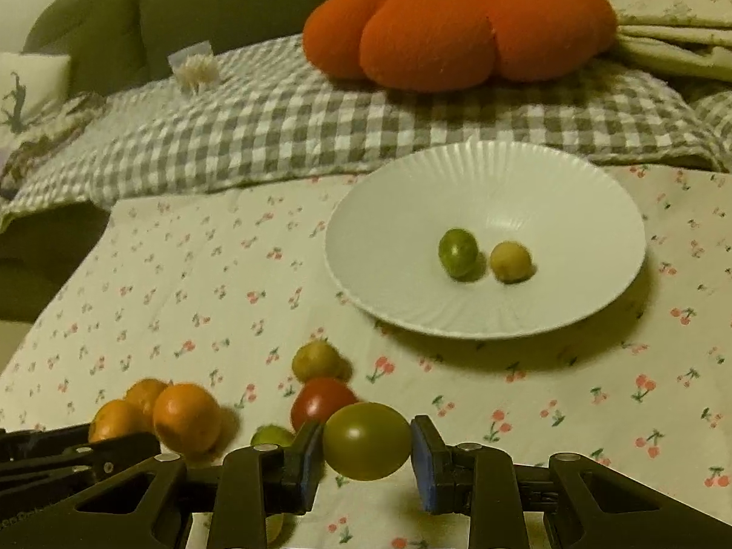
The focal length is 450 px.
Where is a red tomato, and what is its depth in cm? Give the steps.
Position in the image: (319, 399)
Edge pixels: (290, 418), (344, 384)
Size in the image = sqrt((344 - 290)**2 + (418 - 384)**2) = 64 px
Real size ~ 3.3 cm
Distance from the camera = focal length * real size / size in the image = 450 * 3.3 / 64 = 23.2 cm
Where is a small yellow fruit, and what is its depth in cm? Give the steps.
Position in the image: (511, 262)
Edge pixels: (503, 241), (517, 281)
Size in the image = sqrt((517 - 503)**2 + (281 - 241)**2) = 42 px
Real size ~ 2.7 cm
Distance from the camera = focal length * real size / size in the image = 450 * 2.7 / 42 = 28.9 cm
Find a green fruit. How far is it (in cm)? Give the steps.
Position in the image: (458, 246)
Edge pixels: (451, 229), (466, 276)
Size in the image = sqrt((466 - 451)**2 + (276 - 229)**2) = 49 px
Real size ~ 3.3 cm
Distance from the camera = focal length * real size / size in the image = 450 * 3.3 / 49 = 30.3 cm
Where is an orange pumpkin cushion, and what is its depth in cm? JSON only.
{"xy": [521, 25], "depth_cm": 32.4}
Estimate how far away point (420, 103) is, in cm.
40.8
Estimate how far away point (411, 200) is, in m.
0.339
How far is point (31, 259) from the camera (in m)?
0.687
